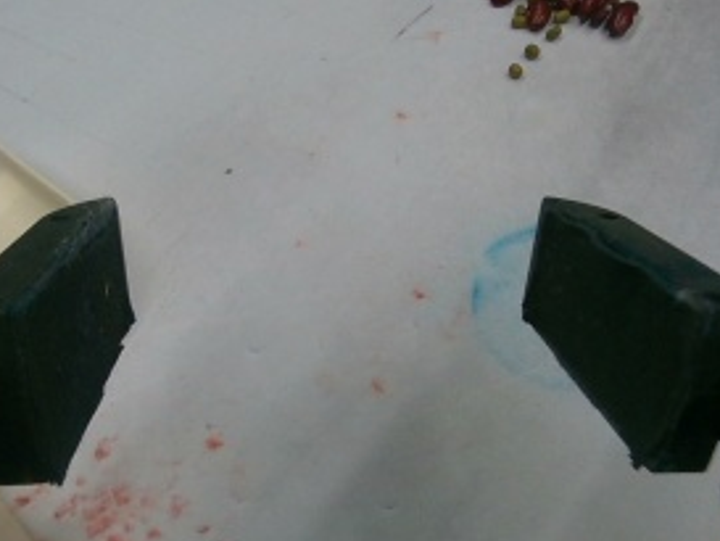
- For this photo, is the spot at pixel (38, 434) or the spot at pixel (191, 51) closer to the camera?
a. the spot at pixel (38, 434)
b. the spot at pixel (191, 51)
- a.
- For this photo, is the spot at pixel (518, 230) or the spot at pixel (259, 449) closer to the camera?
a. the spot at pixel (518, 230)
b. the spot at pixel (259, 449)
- b.
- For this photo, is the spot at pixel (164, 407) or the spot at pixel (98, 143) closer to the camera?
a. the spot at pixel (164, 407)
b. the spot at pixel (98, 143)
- a.
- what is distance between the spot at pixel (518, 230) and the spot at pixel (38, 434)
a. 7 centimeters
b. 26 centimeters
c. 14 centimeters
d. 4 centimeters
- c.
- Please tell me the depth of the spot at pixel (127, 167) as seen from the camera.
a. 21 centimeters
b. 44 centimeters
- a.
